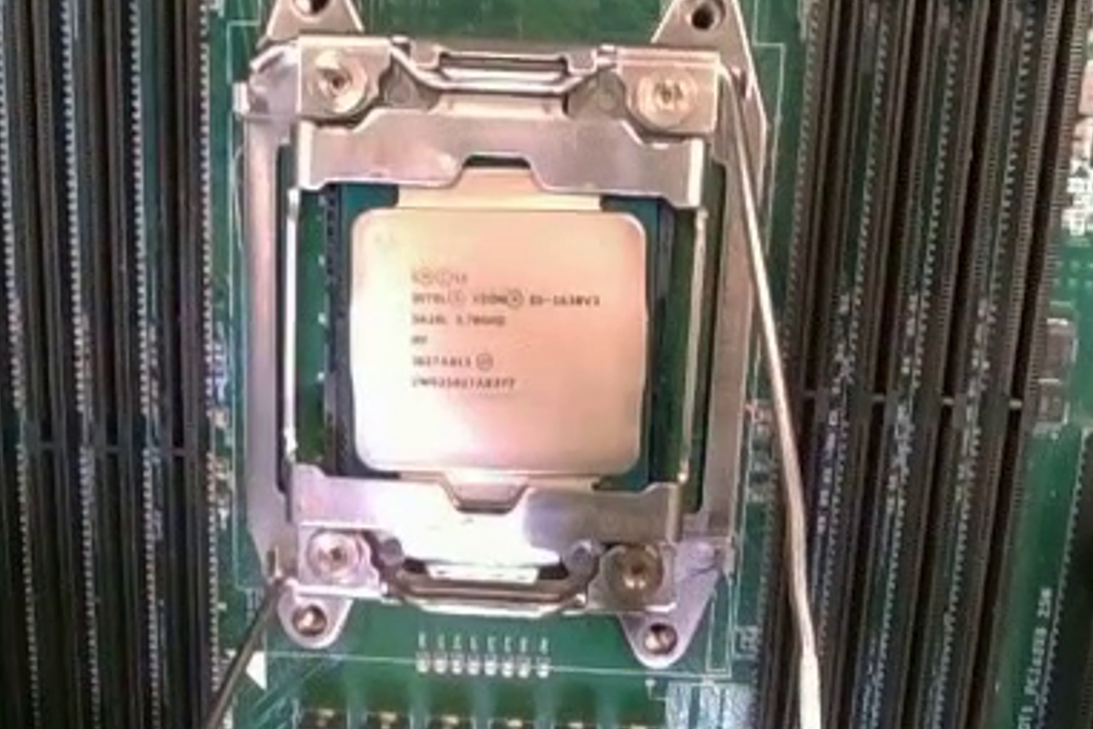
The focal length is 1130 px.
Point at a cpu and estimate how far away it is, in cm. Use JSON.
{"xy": [500, 337], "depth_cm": 16.2}
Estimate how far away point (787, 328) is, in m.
0.167
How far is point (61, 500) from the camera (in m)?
0.175
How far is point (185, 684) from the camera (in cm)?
18.3
